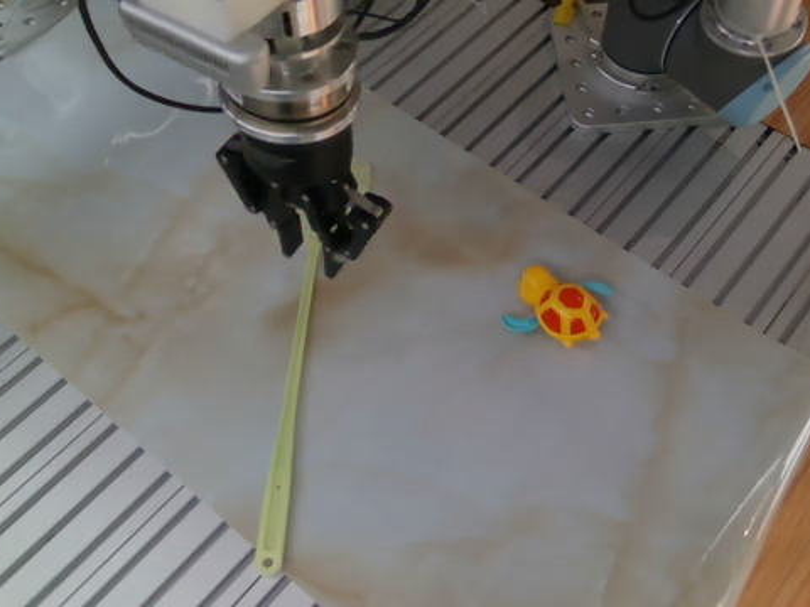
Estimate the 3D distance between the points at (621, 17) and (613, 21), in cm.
2.0
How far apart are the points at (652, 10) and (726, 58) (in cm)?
11.9
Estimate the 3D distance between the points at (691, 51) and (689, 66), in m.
0.02
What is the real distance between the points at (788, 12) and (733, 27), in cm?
5.7
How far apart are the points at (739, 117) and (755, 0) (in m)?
0.14
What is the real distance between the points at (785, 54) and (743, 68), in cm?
4.4
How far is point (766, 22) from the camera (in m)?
0.80
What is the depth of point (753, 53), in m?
0.83
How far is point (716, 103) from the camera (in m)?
0.90
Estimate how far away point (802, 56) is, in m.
0.84
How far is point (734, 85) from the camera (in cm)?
86.8
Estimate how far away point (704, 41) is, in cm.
86.1
